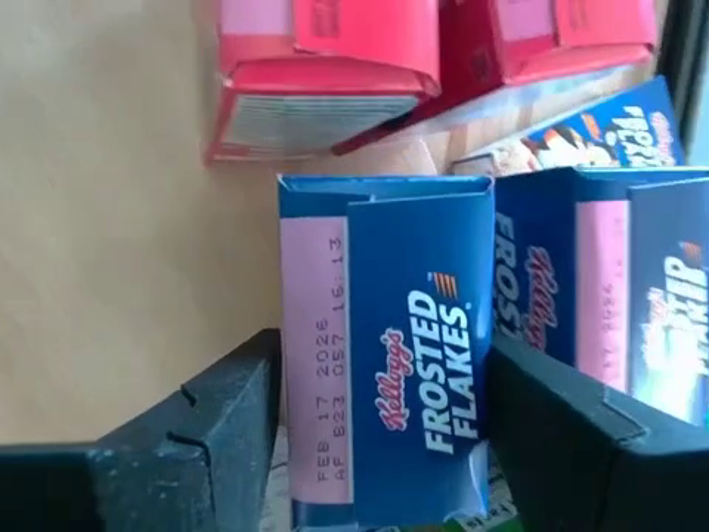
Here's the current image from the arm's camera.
claw alignment to the blue cereal box near (604, 243) (centimeters): 4.9 right / 2.3 up
gripper advance needed to reach the blue cereal box near (604, 243) (centimeters): 0.8
